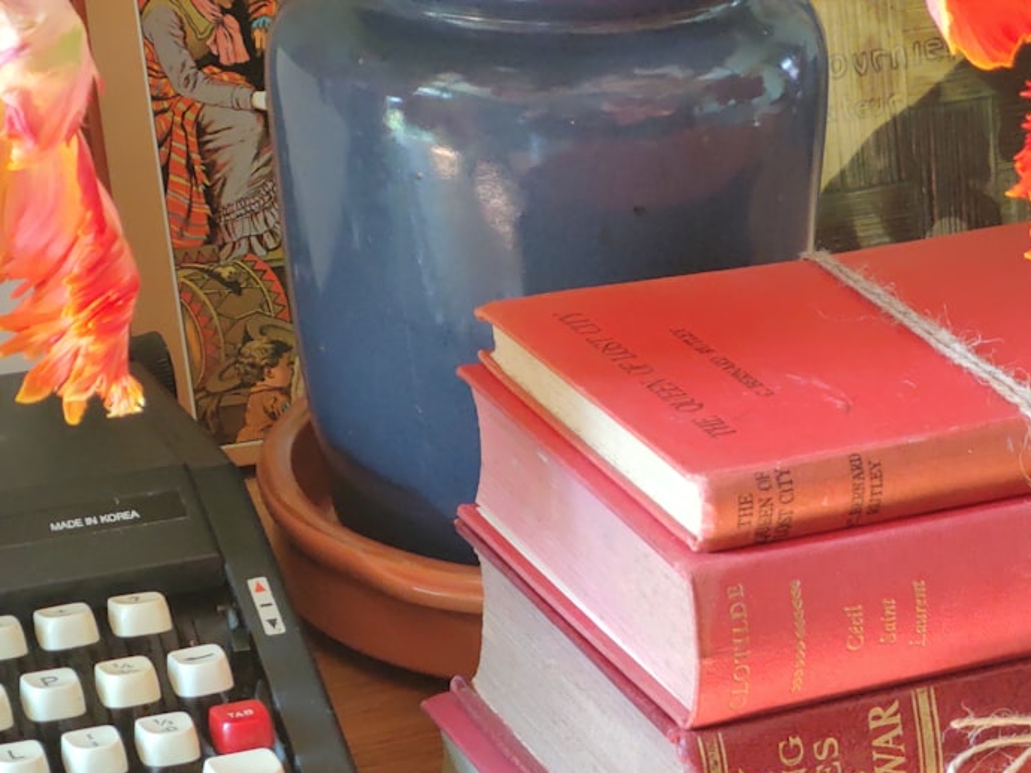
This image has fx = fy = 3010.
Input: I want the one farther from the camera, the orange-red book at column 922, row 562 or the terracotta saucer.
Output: the terracotta saucer
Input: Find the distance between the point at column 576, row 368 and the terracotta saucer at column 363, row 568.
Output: 164 mm
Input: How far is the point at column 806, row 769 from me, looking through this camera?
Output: 714 mm
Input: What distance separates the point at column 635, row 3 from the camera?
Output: 836 mm
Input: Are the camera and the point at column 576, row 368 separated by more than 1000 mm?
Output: nope
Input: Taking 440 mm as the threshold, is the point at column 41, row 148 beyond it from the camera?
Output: yep
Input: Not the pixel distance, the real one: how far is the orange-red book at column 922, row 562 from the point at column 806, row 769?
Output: 56 mm
